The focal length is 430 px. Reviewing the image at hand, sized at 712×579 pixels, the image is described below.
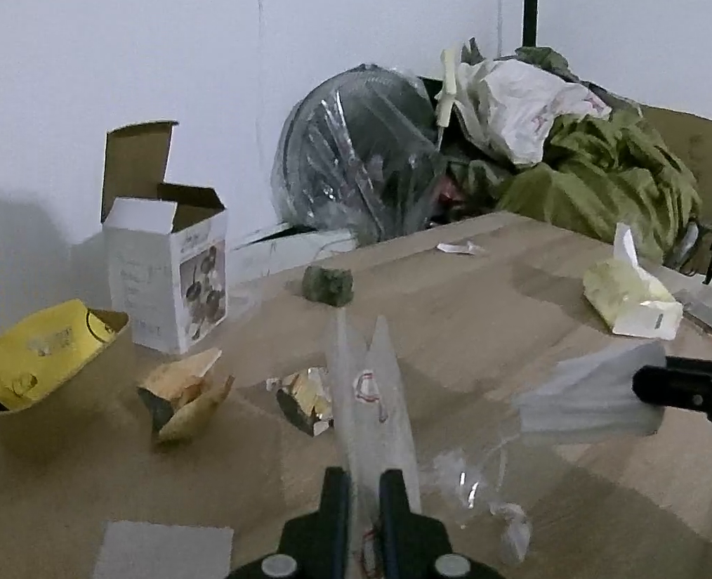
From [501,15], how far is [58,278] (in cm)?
200.1

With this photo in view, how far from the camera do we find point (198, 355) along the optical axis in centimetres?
29.9

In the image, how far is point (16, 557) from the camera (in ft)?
0.56

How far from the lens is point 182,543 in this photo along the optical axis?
20.2 centimetres

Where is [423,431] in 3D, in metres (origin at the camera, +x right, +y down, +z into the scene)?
(0.049, 0.102, 0.296)

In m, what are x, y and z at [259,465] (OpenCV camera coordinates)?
(-0.065, 0.115, 0.265)

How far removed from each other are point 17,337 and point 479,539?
1.227ft

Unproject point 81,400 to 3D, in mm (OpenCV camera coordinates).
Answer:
(-215, 77, 279)

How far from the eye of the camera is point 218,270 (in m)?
0.42

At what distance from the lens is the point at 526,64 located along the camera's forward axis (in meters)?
0.97

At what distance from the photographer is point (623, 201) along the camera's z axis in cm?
75.4

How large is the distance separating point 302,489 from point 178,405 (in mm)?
101

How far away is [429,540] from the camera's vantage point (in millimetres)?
82

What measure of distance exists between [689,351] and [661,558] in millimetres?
306

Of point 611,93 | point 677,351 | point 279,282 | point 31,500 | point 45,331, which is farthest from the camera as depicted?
point 611,93

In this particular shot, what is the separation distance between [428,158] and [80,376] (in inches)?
27.77

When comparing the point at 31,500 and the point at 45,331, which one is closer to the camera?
the point at 31,500

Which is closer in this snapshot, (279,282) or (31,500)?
(31,500)

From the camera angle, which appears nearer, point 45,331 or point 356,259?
point 45,331

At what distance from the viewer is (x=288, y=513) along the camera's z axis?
229 mm

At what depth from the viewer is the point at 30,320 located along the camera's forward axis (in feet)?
0.96

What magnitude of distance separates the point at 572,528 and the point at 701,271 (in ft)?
4.85

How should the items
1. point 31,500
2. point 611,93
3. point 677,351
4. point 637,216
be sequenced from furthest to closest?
point 611,93
point 637,216
point 677,351
point 31,500
